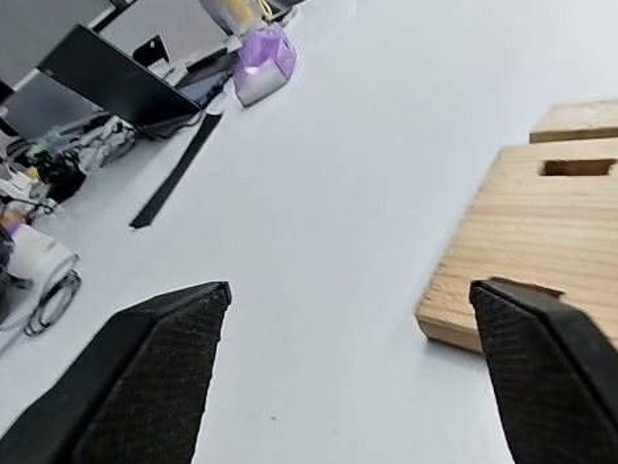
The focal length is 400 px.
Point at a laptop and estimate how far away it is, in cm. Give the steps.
Position in the image: (164, 106)
Opposite edges: (42, 62), (206, 103)
Apparent size = sqrt((206 - 42)^2 + (103 - 62)^2) = 169 px
True size ≈ 33.7 cm
Depth = focal length * true size / apparent size = 400 * 33.7 / 169 = 79.8 cm
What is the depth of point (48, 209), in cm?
92.7
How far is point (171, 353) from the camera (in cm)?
7.2
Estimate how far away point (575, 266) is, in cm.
18.6
